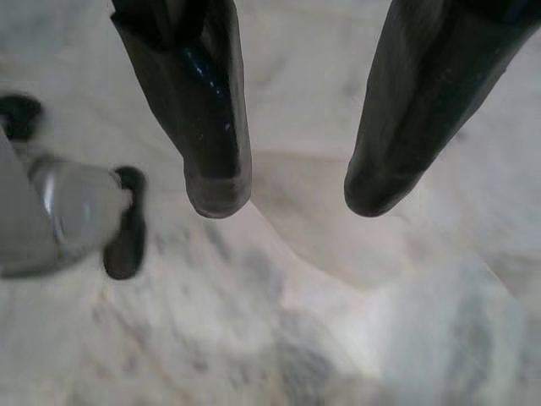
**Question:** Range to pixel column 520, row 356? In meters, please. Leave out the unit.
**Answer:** 0.641

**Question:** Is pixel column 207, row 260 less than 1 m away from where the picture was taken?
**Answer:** Yep.

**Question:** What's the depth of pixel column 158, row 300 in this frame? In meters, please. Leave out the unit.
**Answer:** 0.575

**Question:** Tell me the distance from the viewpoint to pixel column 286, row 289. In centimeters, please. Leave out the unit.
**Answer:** 60.0

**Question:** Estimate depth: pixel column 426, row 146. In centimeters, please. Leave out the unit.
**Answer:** 6.6

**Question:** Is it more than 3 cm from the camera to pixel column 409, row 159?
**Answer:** Yep.

